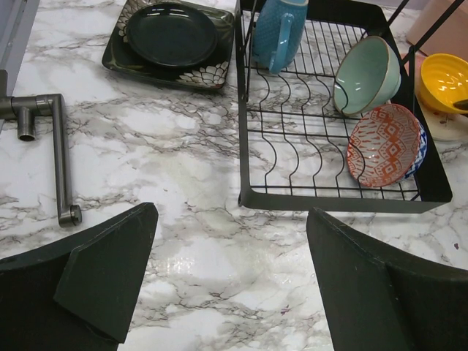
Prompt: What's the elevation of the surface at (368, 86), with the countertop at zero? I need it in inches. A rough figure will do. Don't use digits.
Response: Two inches.

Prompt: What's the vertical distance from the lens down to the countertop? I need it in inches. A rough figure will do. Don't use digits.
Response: Fifteen inches.

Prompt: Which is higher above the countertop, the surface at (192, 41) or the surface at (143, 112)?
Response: The surface at (192, 41).

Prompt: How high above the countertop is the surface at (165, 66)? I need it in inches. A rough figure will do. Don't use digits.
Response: One inch.

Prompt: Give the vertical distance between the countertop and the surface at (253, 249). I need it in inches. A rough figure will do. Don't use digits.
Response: Zero inches.

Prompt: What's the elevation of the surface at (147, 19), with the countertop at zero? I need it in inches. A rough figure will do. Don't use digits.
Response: One inch.

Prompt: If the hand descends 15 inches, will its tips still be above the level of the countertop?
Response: No.

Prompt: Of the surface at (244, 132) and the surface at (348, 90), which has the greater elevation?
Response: The surface at (244, 132).

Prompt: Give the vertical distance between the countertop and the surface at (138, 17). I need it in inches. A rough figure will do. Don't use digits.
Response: One inch.

